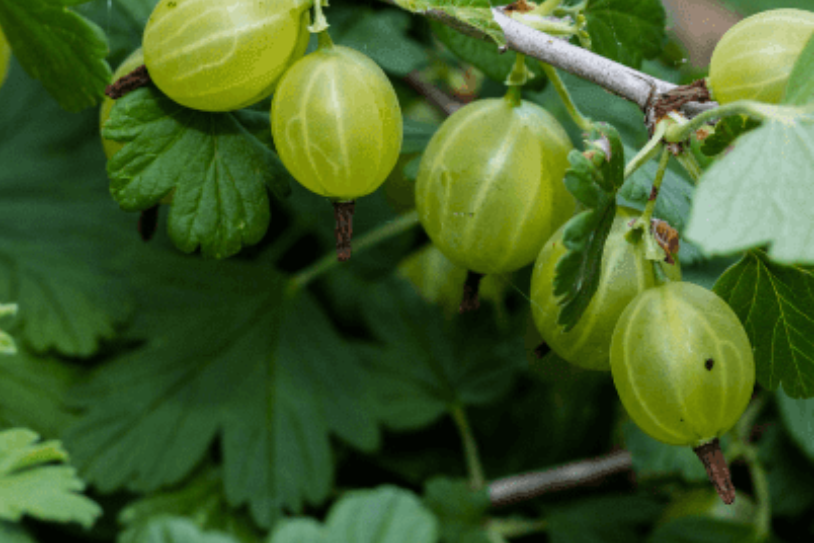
Question: Could you tell me how far apart the spot at pixel [653, 361] and the green leaf at pixel [223, 390] really are? Round it.
Answer: About 11cm.

Question: does the cluster of gooseberry at pixel [272, 59] sit closer to the lens than the green leaf at pixel [223, 390] does
Answer: yes

Question: Of the spot at pixel [272, 84] and the spot at pixel [179, 383], which sits deeper in the scene?
Answer: The spot at pixel [179, 383] is further.

Question: How far away does the gooseberry at pixel [337, 128] sit from the point where this was shot? Round it.
Answer: Roughly 17cm from the viewpoint.

Question: Please tell me the depth of the spot at pixel [653, 361] as seen from the camera. Round it.
Answer: Roughly 16cm from the viewpoint.

Question: How far does the camera sit from the spot at pixel [351, 27]? Round it.
Answer: Approximately 24cm.

Question: how far between the spot at pixel [179, 383] and the cluster of gooseberry at pixel [272, 59]
Round it.
Answer: roughly 10cm

